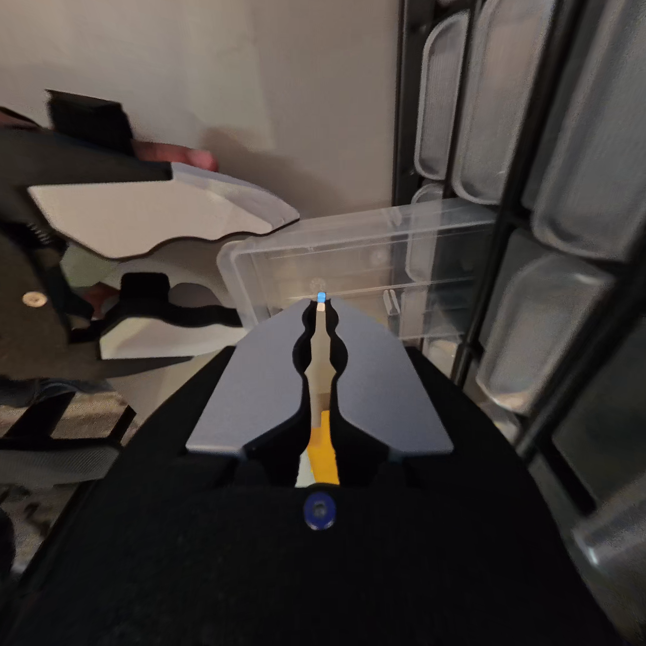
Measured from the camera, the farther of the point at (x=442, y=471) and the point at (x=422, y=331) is the point at (x=422, y=331).
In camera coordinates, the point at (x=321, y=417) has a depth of 32.6 centimeters.
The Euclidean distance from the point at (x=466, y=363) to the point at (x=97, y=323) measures 18.0 centimeters.
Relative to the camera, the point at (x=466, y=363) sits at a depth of 13.3 centimeters.
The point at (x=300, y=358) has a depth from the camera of 9.6 centimeters.
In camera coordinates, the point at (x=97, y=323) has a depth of 13.0 centimeters.
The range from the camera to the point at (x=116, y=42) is 14.0 centimeters.
